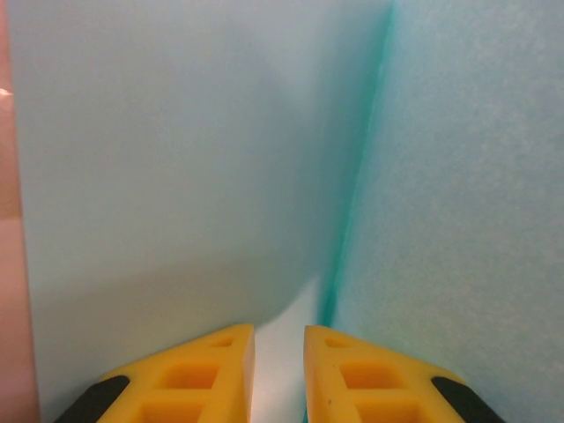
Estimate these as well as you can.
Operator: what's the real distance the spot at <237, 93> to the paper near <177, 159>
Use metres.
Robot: 0.017 metres
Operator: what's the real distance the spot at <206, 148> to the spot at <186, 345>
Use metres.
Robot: 0.044 metres
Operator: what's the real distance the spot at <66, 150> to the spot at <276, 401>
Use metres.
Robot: 0.107 metres
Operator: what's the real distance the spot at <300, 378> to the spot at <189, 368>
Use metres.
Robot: 0.069 metres
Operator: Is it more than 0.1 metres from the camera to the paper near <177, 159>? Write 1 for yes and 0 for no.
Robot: 0
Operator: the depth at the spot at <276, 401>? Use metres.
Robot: 0.119 metres
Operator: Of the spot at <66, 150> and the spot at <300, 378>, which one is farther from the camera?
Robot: the spot at <300, 378>
